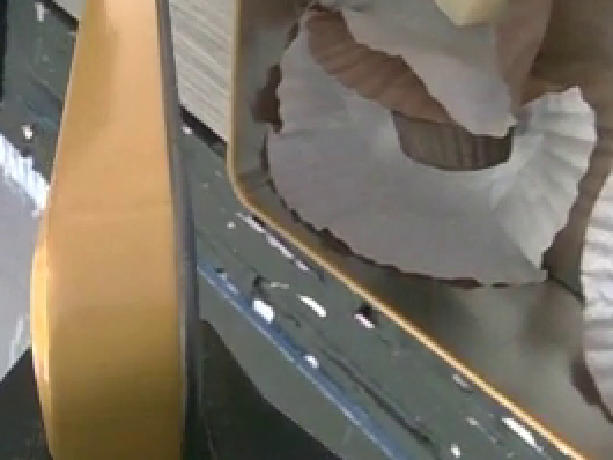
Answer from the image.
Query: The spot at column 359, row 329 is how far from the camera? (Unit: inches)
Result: Depth: 14.3 inches.
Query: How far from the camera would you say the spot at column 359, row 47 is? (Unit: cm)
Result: Close to 26.6 centimeters.
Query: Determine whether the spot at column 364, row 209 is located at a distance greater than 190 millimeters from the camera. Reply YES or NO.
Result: YES
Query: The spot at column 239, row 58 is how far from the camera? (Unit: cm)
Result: I'd say 27.3 centimeters.
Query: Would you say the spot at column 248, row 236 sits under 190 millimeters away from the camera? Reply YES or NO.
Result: NO
